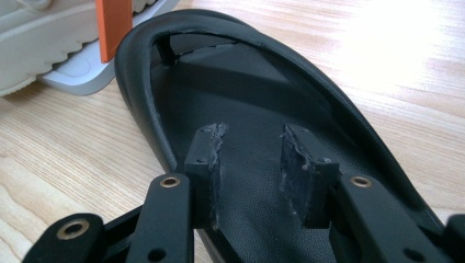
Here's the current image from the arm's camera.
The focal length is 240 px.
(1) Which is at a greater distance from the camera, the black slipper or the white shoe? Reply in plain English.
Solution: Looks like the white shoe.
